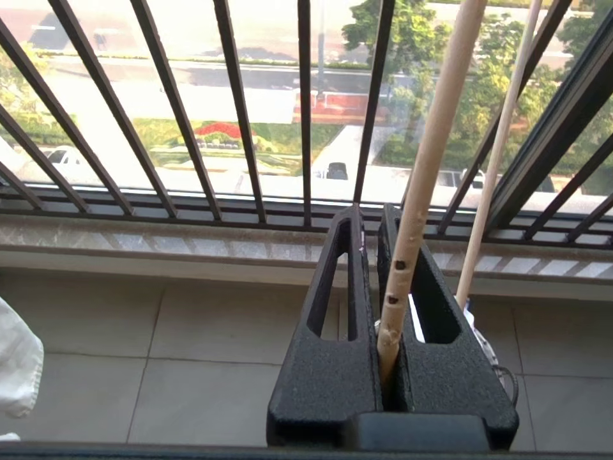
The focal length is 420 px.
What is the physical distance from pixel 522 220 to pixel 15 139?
4.188 feet

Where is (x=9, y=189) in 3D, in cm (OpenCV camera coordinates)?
(-84.4, -11.5, 124.2)

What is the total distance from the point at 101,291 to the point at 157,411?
0.43 meters

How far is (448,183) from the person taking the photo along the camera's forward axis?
1023 millimetres

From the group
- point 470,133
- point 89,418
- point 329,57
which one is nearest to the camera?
point 329,57

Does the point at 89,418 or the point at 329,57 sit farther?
the point at 89,418

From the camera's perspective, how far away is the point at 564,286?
4.029ft

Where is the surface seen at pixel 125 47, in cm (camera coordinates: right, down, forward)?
(-30.6, -30.9, 73.1)

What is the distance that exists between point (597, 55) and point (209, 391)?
4.147 ft

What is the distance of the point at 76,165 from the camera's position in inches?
42.70

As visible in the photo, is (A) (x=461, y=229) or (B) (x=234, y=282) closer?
(A) (x=461, y=229)

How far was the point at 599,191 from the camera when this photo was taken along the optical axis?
1.00 metres

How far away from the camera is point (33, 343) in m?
0.90

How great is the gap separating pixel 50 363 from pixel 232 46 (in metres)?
1.15

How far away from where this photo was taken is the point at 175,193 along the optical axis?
3.849 feet

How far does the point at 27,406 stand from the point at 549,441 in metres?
1.35

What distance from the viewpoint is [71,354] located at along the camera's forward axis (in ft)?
4.36

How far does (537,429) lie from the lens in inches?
47.89

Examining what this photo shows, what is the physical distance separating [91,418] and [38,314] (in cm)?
38.1

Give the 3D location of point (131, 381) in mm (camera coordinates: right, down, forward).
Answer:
(-532, 462, 1298)

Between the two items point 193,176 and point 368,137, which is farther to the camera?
point 193,176

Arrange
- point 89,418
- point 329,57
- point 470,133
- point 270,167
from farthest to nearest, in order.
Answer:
point 89,418, point 270,167, point 470,133, point 329,57

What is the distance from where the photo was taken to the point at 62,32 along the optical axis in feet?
2.36
